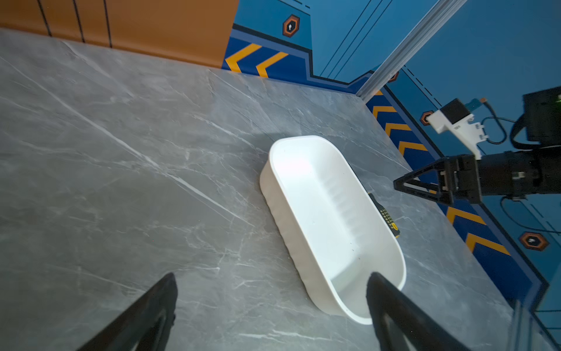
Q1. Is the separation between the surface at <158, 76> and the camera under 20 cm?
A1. No

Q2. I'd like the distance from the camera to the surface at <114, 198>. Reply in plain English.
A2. 21.7 cm, roughly.

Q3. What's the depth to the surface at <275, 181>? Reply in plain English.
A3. Looks like 26.1 cm.

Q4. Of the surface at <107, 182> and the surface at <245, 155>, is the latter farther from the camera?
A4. Yes

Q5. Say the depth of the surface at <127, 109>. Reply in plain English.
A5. Maybe 27.7 cm.

